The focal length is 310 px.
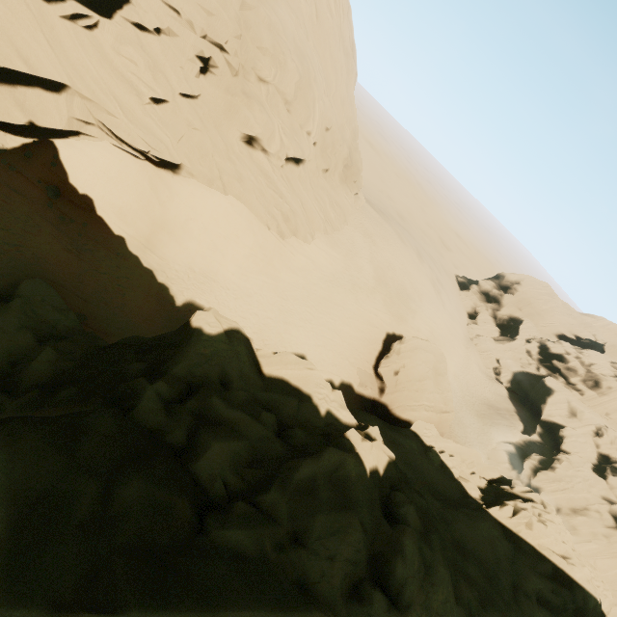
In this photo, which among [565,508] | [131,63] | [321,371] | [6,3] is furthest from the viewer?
[565,508]

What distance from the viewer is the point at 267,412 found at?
829 centimetres

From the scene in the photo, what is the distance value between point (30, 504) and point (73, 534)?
0.61 m

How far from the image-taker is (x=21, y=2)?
43.5 feet

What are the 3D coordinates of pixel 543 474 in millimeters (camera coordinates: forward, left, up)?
(34531, -26276, -18615)

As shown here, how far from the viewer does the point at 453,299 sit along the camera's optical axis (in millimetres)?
68438

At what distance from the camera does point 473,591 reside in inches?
340

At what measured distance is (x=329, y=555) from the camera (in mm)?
6059

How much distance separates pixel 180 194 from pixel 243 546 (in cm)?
2235

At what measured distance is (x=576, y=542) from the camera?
28891 mm

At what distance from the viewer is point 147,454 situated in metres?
5.39

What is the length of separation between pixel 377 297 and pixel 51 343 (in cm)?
3045

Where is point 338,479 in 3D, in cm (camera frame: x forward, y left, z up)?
(664, -65, -368)

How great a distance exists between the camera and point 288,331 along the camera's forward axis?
26.2 metres

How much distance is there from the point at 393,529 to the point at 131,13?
25620 mm

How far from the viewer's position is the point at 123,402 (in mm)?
6746

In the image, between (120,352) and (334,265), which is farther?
(334,265)

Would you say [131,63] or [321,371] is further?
[321,371]

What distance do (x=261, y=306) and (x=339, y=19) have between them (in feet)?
89.5

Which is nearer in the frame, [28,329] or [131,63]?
[28,329]

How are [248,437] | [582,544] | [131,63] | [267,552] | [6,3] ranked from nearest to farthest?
[267,552], [248,437], [6,3], [131,63], [582,544]

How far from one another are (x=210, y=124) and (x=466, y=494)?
2844 centimetres

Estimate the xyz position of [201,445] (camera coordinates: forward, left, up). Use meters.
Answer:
(6.40, 2.21, -2.85)
